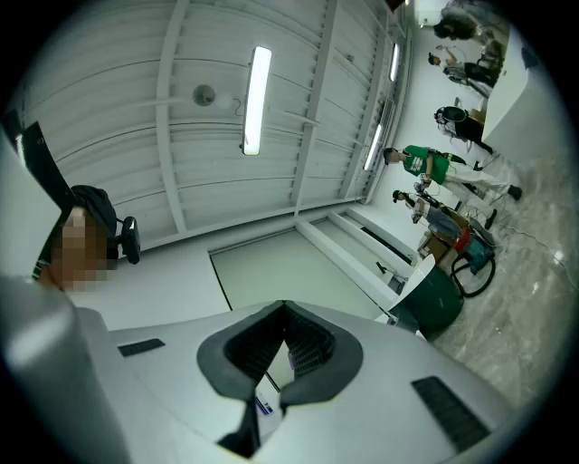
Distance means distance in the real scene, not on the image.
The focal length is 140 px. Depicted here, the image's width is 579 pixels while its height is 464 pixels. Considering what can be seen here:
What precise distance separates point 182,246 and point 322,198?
2897 millimetres

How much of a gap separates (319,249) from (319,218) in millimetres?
1026

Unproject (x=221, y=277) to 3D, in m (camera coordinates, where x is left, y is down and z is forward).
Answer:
(0.807, 0.516, 1.539)

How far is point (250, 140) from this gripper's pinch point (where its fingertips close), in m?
1.61

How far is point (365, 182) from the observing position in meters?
3.73

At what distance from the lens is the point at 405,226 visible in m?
3.14

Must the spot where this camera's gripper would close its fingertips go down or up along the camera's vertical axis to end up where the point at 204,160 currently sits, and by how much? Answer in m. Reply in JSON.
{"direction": "up", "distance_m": 0.934}

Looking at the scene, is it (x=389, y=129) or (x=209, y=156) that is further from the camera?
(x=389, y=129)

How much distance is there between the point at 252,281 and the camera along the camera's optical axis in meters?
1.59

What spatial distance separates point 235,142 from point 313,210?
2.01 m

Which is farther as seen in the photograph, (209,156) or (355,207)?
(355,207)

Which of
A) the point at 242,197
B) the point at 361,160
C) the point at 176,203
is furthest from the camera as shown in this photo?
the point at 361,160

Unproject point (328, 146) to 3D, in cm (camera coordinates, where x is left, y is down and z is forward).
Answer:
(-79.2, -170.9, 231.6)

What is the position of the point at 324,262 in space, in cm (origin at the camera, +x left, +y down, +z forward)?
(-56.3, 41.5, 204.7)

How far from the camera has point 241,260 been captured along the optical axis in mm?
1807

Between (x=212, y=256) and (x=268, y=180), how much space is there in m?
1.41

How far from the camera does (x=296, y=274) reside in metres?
1.80

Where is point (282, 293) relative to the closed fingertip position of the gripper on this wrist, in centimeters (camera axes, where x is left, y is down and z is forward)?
(5.0, 62.6, 143.6)

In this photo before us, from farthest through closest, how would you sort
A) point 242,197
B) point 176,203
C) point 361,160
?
point 361,160, point 242,197, point 176,203

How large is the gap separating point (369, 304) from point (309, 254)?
1.12m

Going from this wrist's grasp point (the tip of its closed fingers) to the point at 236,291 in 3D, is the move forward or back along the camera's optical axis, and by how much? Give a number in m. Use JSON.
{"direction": "forward", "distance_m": 1.338}

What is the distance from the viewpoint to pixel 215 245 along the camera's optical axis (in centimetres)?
178.5

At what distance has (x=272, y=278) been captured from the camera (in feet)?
5.49

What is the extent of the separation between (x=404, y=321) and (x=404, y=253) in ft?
6.99

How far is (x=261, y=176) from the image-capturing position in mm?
1964

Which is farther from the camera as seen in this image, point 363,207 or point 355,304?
point 363,207

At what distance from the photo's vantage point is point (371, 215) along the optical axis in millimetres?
3363
